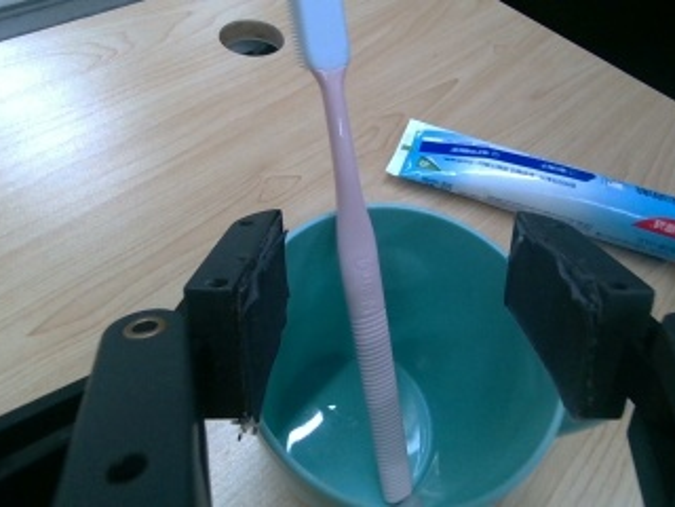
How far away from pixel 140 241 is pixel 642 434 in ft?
0.763

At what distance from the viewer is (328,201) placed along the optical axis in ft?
0.899

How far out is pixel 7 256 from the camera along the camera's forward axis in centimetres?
23.1

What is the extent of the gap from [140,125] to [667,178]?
37.1 cm

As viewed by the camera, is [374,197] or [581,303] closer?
[581,303]

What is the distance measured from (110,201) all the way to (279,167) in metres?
0.095

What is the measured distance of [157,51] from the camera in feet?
1.097

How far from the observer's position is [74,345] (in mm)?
210

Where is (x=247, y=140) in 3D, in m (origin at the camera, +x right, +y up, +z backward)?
(-0.056, 0.072, -0.295)

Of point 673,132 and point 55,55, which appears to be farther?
point 673,132

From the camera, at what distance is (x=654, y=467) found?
0.215 ft

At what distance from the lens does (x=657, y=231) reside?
25.4 cm

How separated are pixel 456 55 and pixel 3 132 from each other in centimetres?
32.6

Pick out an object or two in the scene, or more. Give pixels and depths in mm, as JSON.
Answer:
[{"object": "ribbed pink toothbrush", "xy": [359, 277], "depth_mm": 129}, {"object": "wood-grain table", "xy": [81, 159], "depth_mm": 271}, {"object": "flat blue-and-white toothpaste tube", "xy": [557, 191], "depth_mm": 263}, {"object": "glossy teal mug", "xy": [471, 360], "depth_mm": 162}]

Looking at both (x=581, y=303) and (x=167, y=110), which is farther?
(x=167, y=110)

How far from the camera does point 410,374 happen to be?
0.202 metres

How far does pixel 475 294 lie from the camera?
149mm

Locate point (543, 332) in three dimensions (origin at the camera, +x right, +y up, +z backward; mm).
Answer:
(43, -16, -92)
